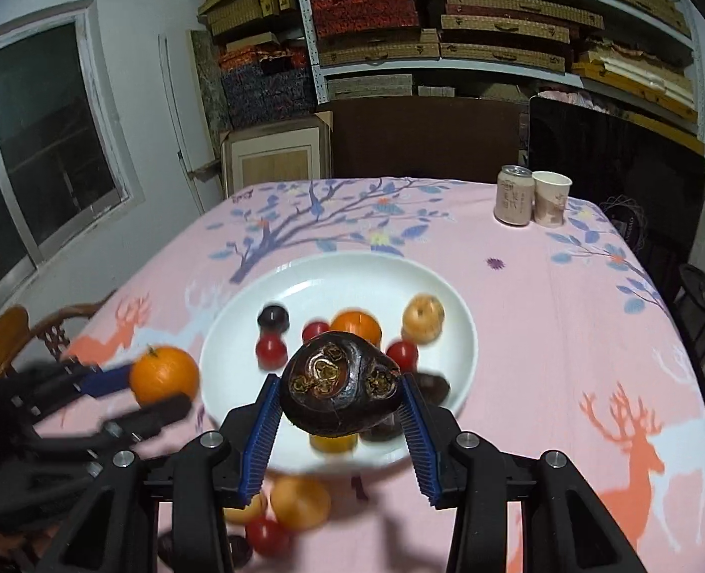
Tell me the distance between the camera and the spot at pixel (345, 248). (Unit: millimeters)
451 mm, roughly.
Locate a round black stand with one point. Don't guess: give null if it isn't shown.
null
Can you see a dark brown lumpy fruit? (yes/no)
Yes.
